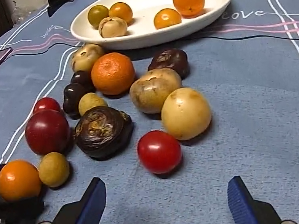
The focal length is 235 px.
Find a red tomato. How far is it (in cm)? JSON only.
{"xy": [159, 152], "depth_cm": 14.9}
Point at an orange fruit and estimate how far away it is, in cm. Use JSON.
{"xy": [19, 179], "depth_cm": 14.4}
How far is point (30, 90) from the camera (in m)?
0.284
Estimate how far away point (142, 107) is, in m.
0.188
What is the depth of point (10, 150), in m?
0.209
